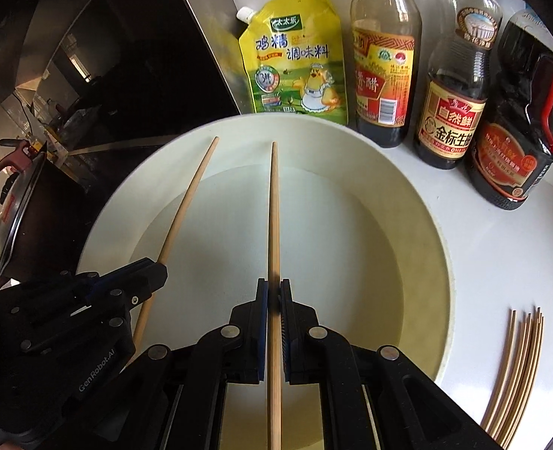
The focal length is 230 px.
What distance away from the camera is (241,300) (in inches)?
6.55

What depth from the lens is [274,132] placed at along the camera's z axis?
187 mm

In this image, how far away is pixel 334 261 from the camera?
16.5 cm

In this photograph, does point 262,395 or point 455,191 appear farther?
point 455,191

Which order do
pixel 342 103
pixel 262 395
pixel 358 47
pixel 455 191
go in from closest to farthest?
pixel 262 395, pixel 358 47, pixel 455 191, pixel 342 103

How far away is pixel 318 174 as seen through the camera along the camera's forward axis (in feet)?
0.659

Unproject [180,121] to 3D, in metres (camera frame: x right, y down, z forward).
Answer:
(-0.142, -0.156, 0.296)

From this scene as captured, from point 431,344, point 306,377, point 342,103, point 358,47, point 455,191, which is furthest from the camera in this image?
point 342,103

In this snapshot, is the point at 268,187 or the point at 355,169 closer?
the point at 355,169

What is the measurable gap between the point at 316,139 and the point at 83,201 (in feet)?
1.037

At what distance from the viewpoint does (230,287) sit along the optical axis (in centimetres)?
17.3

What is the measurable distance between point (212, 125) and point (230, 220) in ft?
0.292

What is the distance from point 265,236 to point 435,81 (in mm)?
210

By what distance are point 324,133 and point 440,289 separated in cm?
13.1

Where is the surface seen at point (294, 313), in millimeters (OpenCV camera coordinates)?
(7, 36, 87)

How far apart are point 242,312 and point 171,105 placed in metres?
0.306

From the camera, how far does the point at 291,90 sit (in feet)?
0.803

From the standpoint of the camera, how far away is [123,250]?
0.673 feet

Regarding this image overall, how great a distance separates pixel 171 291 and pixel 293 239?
0.116 metres

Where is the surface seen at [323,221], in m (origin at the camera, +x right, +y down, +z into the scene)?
(0.038, -0.003, 0.182)

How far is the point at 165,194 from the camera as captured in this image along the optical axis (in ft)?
0.739

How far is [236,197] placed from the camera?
0.697ft

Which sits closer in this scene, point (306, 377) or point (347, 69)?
point (306, 377)
